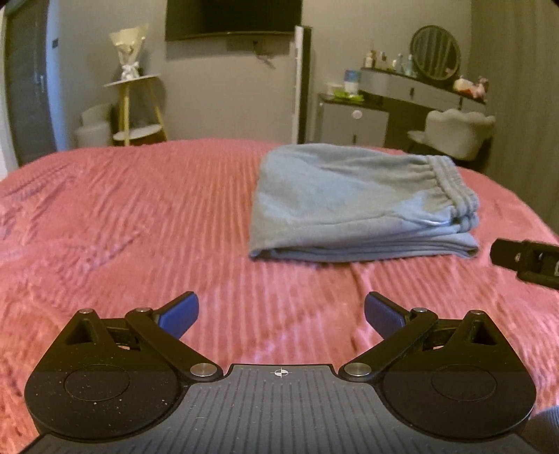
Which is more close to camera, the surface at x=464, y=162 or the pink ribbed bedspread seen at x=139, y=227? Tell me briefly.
The pink ribbed bedspread seen at x=139, y=227 is nearer the lens.
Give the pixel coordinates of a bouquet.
x=129, y=48
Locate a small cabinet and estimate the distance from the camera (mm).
x=353, y=118, 1412 mm
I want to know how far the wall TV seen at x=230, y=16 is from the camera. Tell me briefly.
Estimated at 1314 mm.
